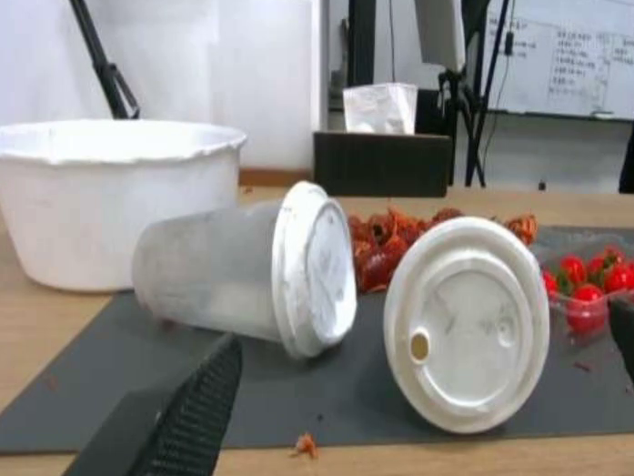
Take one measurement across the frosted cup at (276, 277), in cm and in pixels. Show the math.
Physical span ~ 15.2 cm
Edge pixels: (153, 312), (351, 256)
Span in pixels = sqrt((351 - 153)**2 + (312 - 256)**2) = 206 px
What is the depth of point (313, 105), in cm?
79.2
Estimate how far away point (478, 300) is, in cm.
22.7
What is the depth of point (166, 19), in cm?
73.2
